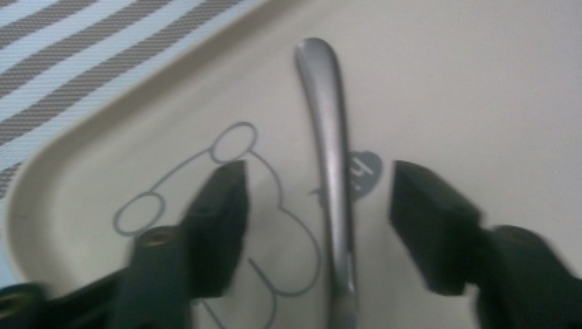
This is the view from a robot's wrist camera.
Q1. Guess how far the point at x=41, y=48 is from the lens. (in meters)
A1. 0.139m

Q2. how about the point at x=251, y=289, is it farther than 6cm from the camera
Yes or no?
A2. Yes

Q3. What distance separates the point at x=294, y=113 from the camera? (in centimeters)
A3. 13.1cm

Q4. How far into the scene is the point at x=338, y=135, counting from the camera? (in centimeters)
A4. 12.8cm

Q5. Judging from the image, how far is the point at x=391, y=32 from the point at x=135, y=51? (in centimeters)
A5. 12.2cm

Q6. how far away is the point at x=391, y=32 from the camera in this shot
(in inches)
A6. 5.6in

